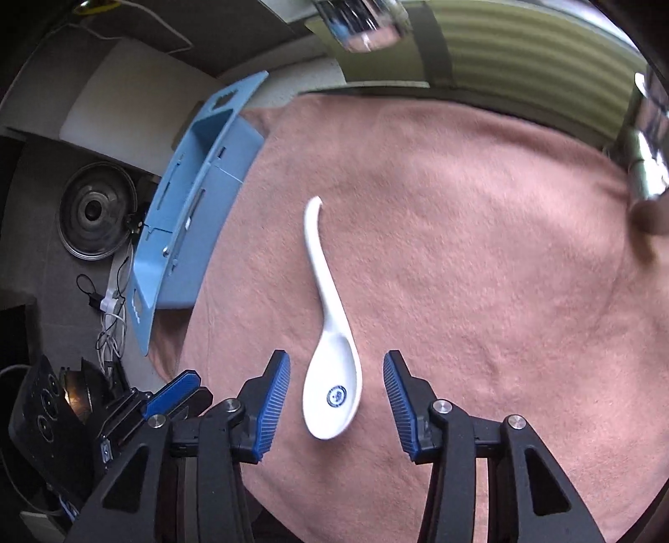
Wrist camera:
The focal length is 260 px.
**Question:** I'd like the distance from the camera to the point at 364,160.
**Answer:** 18.3 cm

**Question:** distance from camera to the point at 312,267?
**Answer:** 18.1 cm

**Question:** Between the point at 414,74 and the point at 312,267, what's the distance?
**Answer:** 23.0 cm

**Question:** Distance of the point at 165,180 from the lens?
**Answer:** 32.3 cm

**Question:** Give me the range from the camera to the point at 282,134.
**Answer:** 25.2 cm

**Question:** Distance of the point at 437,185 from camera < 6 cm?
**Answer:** no

